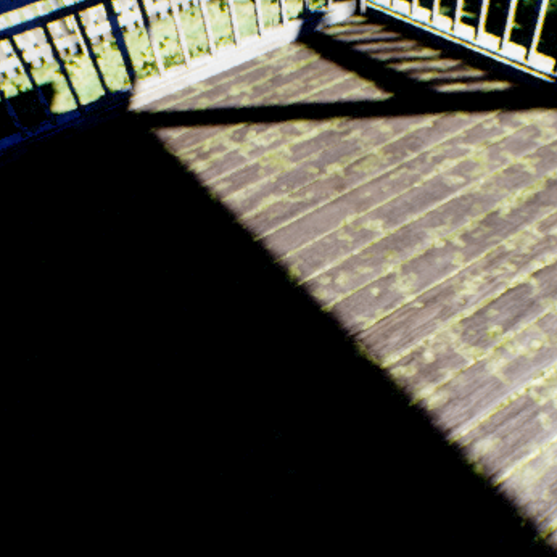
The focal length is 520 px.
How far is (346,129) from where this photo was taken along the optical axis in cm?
413

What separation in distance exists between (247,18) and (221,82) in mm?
4082

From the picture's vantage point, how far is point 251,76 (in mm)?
4920

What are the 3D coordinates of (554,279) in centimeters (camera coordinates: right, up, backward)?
(152, -1, -287)

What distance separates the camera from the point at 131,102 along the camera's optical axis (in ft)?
15.5

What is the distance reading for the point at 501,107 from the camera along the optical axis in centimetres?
407

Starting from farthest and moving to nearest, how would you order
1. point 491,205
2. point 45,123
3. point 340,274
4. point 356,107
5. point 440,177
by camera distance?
point 45,123 > point 356,107 > point 440,177 > point 491,205 > point 340,274

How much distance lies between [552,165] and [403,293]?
1516 millimetres

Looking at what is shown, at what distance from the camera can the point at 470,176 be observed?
11.7 feet

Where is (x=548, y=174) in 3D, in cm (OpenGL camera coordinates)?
(176, 66, -347)

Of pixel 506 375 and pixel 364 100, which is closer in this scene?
pixel 506 375

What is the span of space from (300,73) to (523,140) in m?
2.06

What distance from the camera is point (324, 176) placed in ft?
12.4

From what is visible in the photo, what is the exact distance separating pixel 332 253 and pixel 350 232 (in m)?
0.21

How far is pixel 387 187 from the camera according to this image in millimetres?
3594

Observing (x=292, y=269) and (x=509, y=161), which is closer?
(x=292, y=269)

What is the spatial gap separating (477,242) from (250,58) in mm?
3100

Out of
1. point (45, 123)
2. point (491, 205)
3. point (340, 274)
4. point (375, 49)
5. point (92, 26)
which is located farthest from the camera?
point (92, 26)

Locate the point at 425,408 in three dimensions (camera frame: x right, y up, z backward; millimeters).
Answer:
(708, -626, -2423)

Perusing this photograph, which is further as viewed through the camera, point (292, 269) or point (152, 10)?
point (152, 10)

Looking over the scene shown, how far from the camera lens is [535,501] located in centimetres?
207

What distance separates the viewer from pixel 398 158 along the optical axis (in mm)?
3799

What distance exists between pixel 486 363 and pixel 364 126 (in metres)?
2.27
